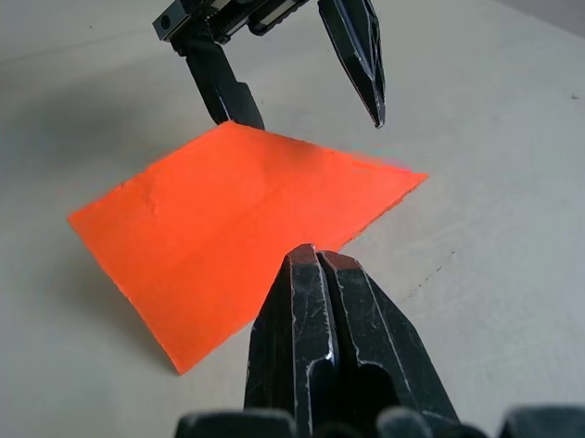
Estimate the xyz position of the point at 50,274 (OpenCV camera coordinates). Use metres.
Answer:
(-0.107, 0.025, 0.159)

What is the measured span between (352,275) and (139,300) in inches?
3.19

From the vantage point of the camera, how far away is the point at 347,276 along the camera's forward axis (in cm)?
7.6

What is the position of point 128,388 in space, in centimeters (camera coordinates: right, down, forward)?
(-6.2, 6.4, 13.6)

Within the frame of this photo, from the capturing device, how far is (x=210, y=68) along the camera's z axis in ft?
0.557

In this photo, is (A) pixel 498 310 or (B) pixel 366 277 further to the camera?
(A) pixel 498 310

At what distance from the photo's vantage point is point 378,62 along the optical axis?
0.473 feet

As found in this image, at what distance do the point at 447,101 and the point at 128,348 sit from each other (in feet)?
0.721

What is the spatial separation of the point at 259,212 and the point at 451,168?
111mm

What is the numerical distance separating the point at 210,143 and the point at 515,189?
0.151 m

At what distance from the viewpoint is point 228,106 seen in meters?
0.169

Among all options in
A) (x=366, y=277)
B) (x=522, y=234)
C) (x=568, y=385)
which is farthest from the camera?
(x=522, y=234)

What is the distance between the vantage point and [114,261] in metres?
0.128

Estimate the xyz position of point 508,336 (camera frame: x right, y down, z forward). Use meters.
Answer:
(0.084, 0.046, 0.140)

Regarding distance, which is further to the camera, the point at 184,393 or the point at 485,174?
the point at 485,174

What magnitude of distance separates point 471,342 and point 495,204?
73 millimetres

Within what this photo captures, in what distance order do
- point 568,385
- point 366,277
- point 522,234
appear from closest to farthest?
point 366,277
point 568,385
point 522,234

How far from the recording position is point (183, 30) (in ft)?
0.532

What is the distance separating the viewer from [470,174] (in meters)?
0.189

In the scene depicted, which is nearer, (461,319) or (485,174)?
(461,319)

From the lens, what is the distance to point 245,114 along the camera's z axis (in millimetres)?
174

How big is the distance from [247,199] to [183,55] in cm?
8.2

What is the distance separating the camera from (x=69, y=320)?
0.487ft
